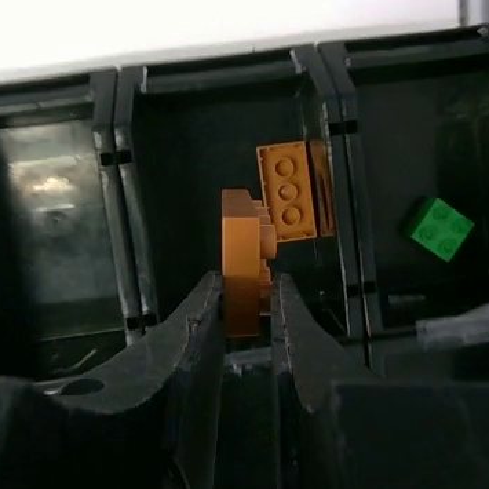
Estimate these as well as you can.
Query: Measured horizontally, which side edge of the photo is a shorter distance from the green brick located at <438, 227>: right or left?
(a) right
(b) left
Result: a
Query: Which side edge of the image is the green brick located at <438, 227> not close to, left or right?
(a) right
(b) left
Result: b
